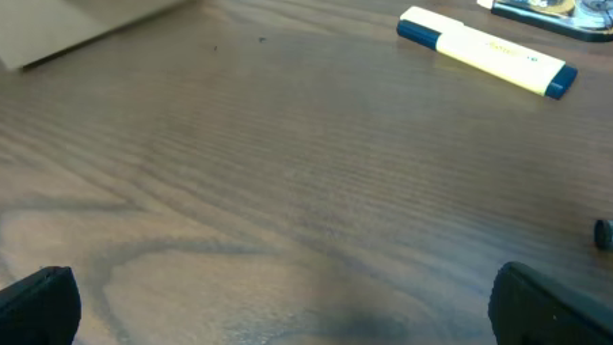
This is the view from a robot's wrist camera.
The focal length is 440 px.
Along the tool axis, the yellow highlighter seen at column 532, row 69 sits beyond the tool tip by 0.19 m.
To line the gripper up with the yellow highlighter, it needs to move 0.15 m right.
